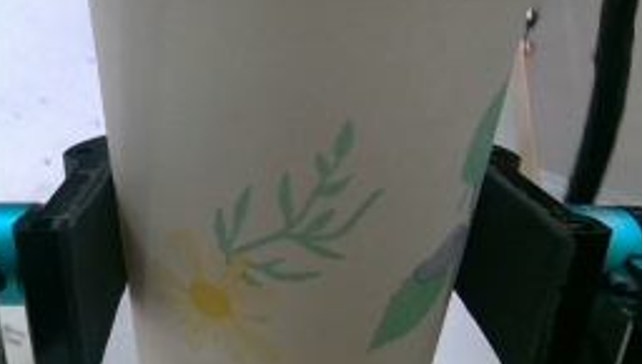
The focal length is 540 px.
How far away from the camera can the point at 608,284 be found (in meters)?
0.072

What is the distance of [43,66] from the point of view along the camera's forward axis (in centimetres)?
26.6

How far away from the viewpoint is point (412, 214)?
0.069m

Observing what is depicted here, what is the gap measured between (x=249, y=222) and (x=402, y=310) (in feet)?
0.087

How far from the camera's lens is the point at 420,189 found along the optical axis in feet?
0.224

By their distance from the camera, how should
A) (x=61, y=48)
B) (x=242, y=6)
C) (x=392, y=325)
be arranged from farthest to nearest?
(x=61, y=48), (x=392, y=325), (x=242, y=6)

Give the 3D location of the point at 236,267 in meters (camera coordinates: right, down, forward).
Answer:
(-0.011, 0.011, 0.069)

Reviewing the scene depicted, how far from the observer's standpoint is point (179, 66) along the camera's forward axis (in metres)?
0.059

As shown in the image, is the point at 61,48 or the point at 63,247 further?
the point at 61,48

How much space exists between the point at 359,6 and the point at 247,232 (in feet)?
0.096

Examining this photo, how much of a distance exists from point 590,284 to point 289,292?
0.117 feet

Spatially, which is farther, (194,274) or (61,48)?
(61,48)

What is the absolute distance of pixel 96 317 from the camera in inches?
3.03

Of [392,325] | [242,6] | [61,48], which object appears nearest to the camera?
[242,6]

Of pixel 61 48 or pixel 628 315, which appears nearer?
pixel 628 315

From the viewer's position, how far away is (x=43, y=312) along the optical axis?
0.229ft

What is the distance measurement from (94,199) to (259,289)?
0.091ft

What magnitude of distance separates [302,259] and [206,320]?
18 millimetres

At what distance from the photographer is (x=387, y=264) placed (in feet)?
0.235

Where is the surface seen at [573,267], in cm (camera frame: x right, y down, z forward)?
(2.9, 1.0, 6.9)

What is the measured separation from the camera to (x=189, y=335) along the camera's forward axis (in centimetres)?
7.8

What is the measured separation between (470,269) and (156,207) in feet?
0.165

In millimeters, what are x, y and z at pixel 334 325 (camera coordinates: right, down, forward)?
(2, 19, 74)
